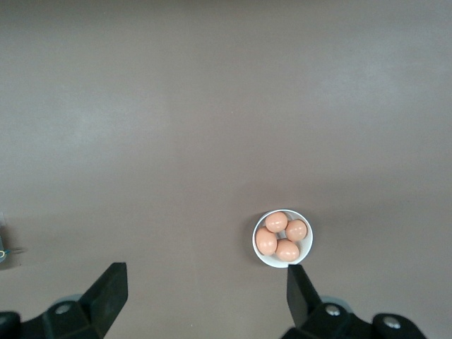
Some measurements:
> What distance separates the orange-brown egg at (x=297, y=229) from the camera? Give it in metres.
Its depth is about 0.534 metres.
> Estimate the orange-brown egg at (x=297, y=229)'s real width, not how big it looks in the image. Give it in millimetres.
Around 43 millimetres across.
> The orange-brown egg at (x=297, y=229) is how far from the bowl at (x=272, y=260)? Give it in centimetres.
Somewhere around 8.1 centimetres.
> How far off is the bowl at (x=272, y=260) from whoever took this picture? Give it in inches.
21.4 inches.
